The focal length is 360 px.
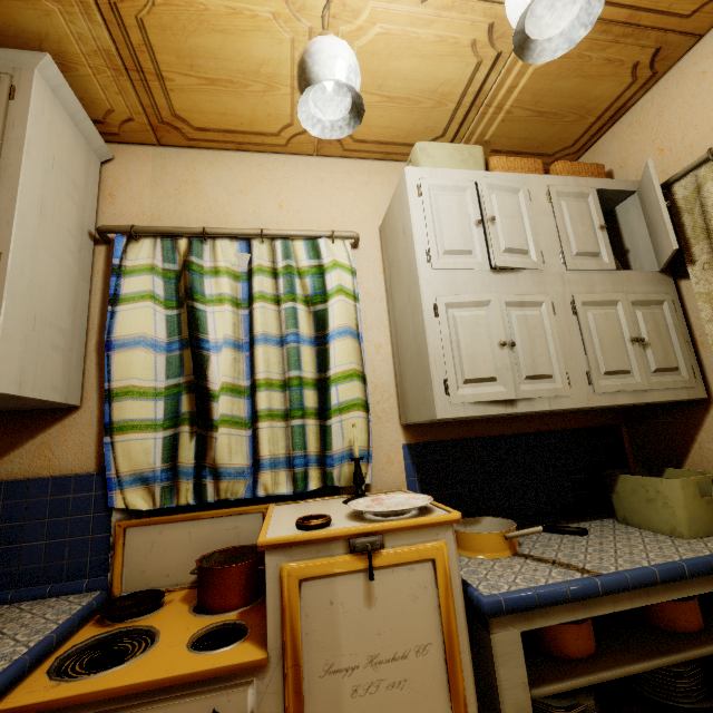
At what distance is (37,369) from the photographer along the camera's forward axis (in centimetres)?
130

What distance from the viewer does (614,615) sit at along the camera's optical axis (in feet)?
4.78

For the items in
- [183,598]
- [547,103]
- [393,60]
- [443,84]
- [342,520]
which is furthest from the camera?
[547,103]

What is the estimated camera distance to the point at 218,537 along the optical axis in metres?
1.51

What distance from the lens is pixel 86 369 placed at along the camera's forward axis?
1.61m

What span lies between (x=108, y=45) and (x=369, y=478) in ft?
6.93

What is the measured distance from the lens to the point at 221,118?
179 centimetres

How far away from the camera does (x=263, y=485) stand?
156 centimetres

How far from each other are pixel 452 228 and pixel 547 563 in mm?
1357

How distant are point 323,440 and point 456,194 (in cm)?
128

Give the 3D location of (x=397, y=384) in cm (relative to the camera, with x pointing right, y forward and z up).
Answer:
(21, 184, -15)

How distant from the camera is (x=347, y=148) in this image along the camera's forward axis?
2045 mm

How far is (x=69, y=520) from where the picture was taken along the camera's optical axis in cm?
145

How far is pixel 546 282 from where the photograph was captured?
1583mm

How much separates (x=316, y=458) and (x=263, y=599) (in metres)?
0.57

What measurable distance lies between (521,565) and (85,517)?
67.8 inches

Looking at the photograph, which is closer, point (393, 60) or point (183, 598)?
point (183, 598)

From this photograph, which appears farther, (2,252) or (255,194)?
(255,194)

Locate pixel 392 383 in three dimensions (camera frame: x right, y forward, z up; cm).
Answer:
(19, 185, -14)

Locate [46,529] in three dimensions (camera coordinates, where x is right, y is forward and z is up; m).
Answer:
(-1.24, 1.43, -0.69)

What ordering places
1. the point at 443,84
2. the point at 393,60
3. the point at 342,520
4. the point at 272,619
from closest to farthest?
1. the point at 272,619
2. the point at 342,520
3. the point at 393,60
4. the point at 443,84

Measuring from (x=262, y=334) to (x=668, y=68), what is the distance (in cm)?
235

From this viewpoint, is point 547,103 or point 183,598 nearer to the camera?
point 183,598
